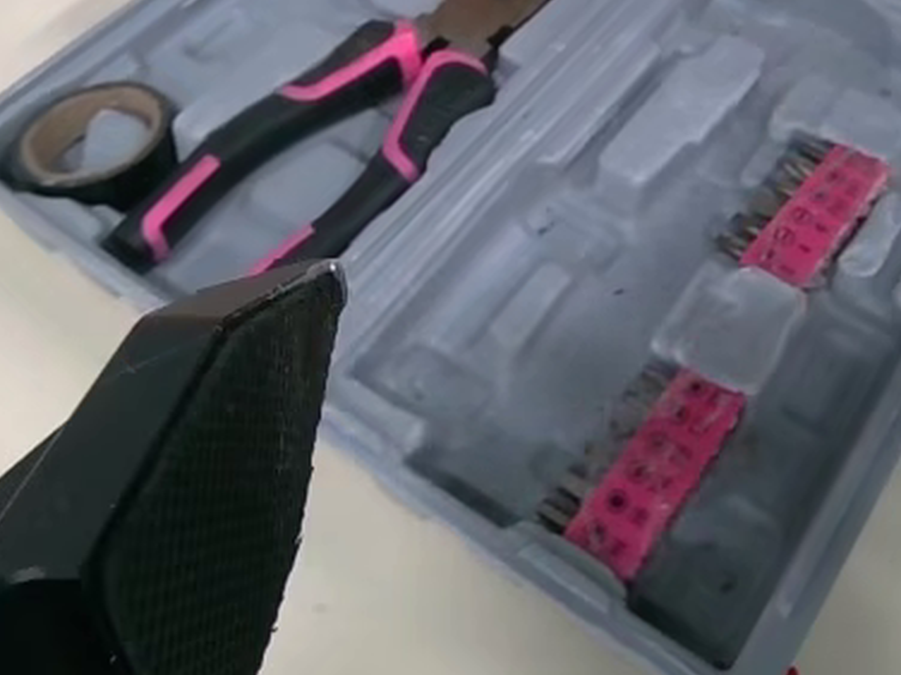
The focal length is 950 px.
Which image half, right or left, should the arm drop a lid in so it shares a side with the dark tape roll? left
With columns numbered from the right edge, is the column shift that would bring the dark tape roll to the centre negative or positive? negative
